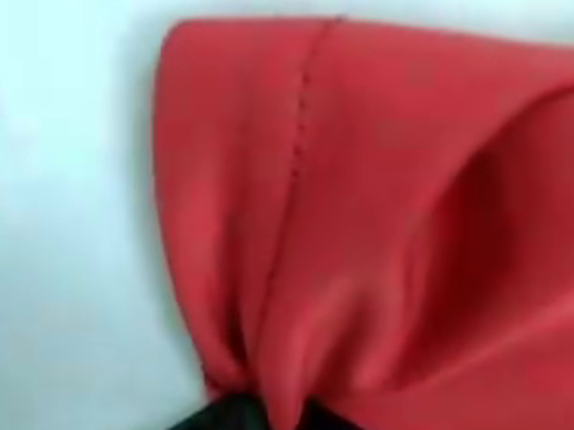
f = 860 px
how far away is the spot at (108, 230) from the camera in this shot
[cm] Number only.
10.2
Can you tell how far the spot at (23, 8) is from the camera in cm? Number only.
9.3
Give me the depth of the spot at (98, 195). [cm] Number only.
10.0
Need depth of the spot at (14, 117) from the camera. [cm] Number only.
9.7
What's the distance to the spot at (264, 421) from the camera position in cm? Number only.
11.4
